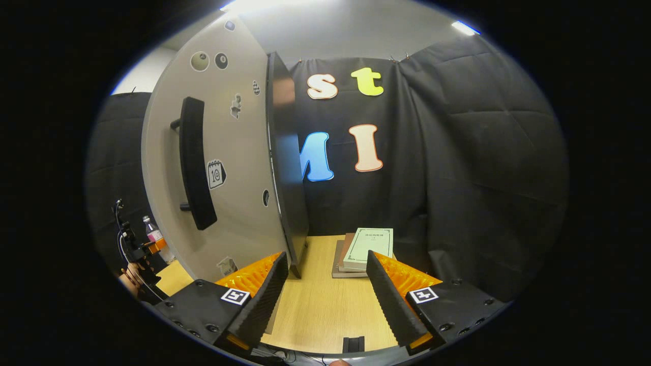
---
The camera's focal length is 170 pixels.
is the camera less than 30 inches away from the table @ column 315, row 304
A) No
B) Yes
B
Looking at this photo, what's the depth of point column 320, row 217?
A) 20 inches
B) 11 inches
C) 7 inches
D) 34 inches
D
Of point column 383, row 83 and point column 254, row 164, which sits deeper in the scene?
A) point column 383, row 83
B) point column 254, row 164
A
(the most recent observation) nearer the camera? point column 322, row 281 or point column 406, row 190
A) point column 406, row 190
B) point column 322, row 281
B
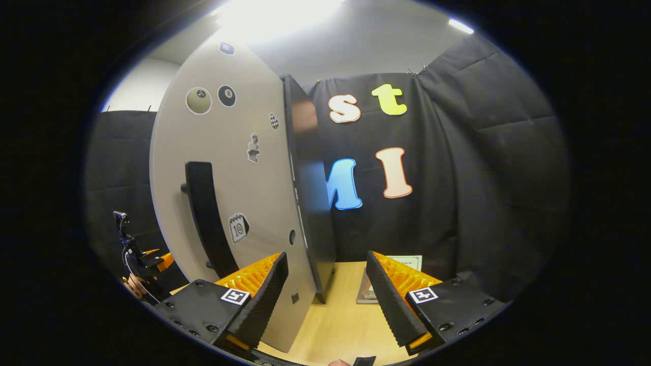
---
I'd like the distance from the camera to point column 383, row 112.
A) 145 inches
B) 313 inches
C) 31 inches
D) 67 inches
C
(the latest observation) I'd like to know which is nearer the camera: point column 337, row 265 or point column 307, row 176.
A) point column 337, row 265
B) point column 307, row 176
B
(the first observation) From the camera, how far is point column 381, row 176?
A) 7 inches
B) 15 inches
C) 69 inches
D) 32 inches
D
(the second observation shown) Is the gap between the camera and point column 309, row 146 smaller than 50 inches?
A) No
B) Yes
B
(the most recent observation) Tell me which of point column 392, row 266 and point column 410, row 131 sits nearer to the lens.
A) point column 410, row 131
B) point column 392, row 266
B
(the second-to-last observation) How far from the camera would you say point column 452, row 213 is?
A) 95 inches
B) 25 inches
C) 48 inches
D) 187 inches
B
